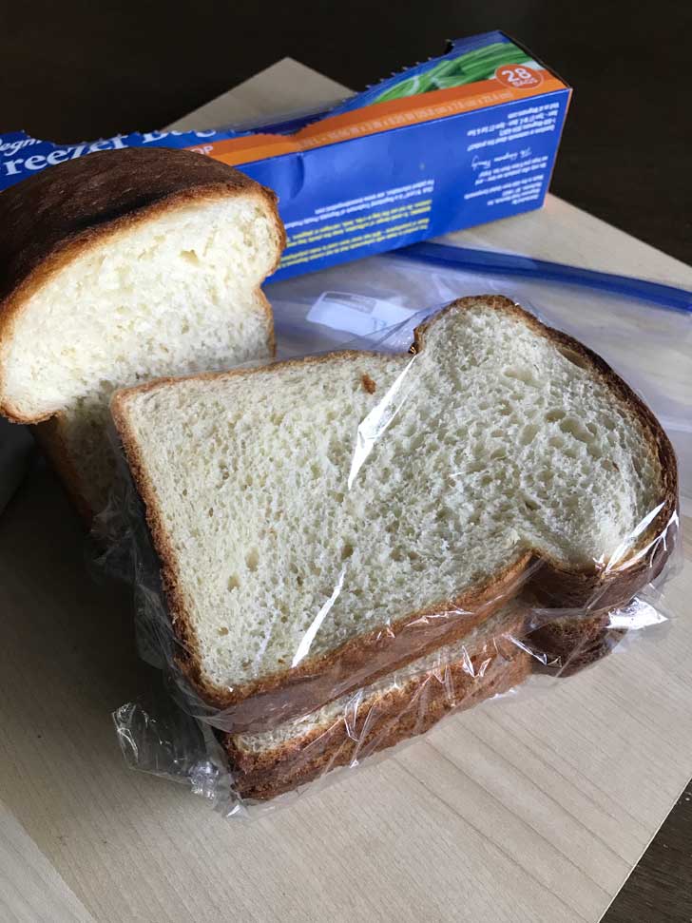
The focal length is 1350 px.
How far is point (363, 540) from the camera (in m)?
0.323
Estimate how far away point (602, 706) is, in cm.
34.5
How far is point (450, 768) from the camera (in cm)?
33.4
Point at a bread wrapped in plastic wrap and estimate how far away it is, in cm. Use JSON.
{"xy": [385, 528], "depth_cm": 32.5}
